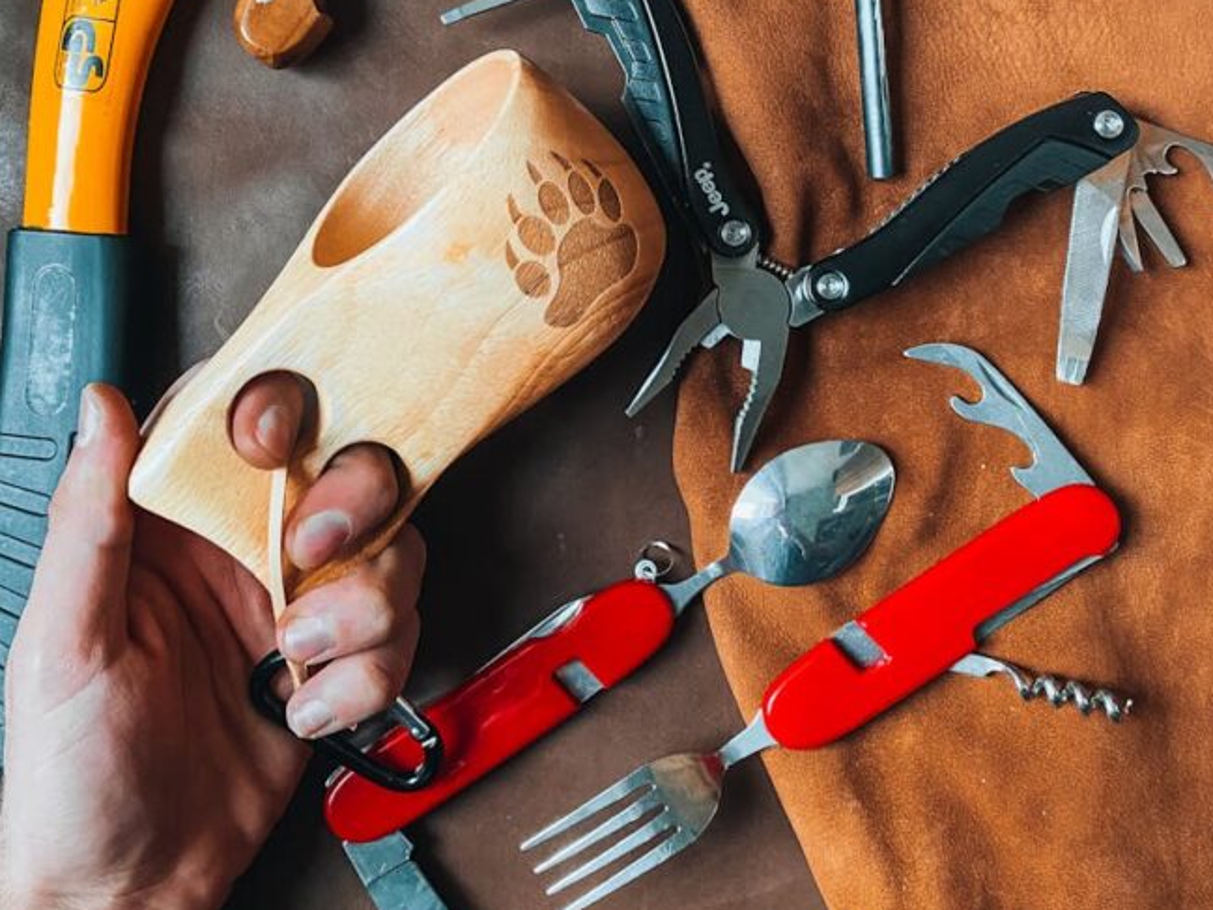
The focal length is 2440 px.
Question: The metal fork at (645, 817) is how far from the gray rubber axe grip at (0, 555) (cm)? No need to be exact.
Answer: Looks like 19 cm.

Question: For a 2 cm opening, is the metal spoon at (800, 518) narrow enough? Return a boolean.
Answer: false

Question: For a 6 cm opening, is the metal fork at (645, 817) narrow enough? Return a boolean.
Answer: true

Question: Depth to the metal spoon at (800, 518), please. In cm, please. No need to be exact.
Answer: Looks like 66 cm.

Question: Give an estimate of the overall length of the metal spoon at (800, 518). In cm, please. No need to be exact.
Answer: close to 7 cm

